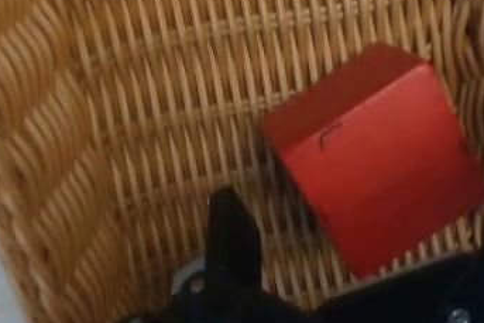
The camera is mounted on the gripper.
> Quick check: width of the red cube (centimeters)?
4.9 centimeters
> distance camera the red cube
I need it in centimeters.
24.7 centimeters
